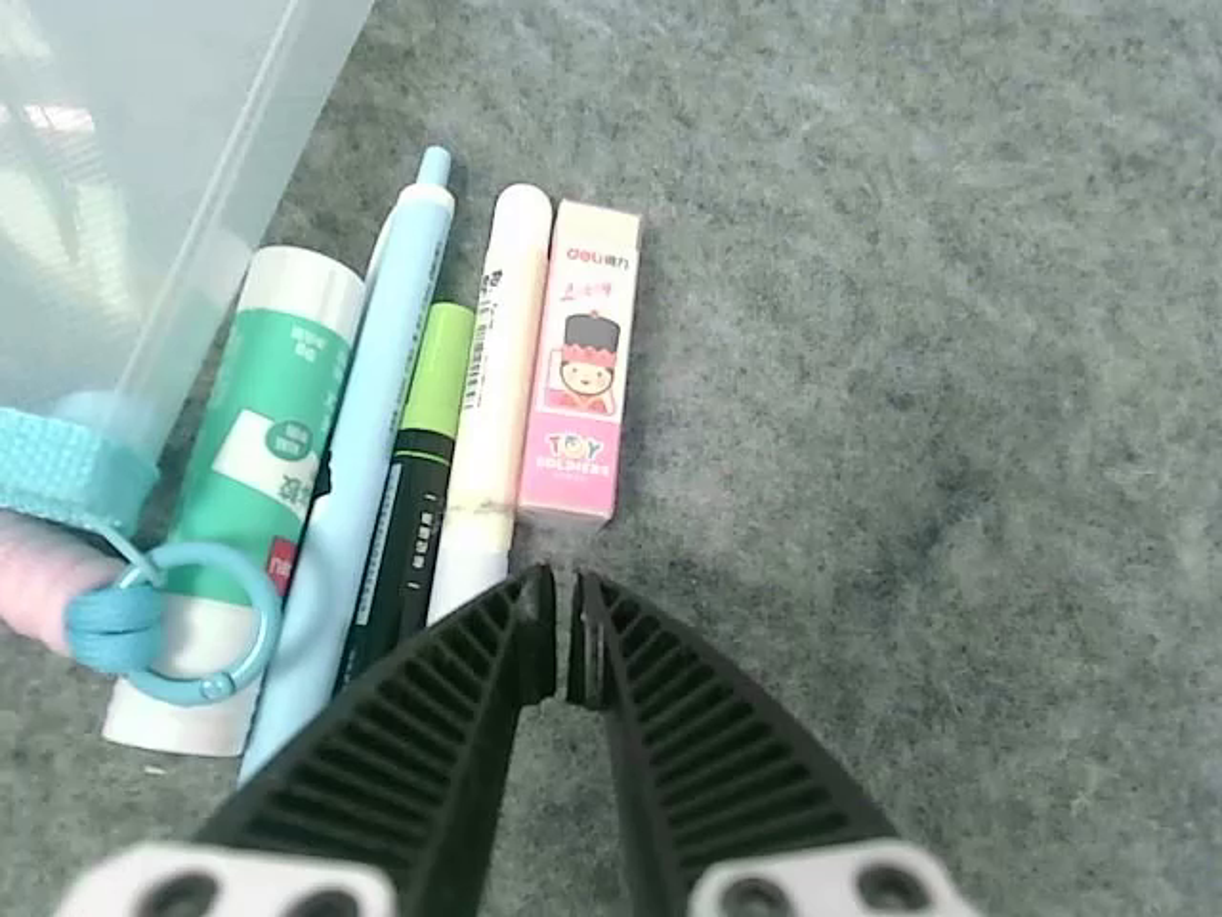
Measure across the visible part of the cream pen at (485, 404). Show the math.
Actual span ≈ 1.1 cm
Edge pixels: (463, 401), (527, 412)
Span in the image = √((527 − 463)² + (412 − 401)²) = 65 px
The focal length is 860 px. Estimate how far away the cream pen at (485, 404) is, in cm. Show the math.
Distance = focal length × actual span ÷ span in the image = 860 × 1.1 ÷ 65 = 14.6 cm
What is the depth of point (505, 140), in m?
0.178
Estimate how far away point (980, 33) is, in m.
0.208
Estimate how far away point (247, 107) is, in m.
0.167
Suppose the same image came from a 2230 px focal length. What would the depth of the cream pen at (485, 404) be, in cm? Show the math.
Distance = focal length × actual span ÷ span in the image = 2230 × 1.1 ÷ 65 = 37.7 cm
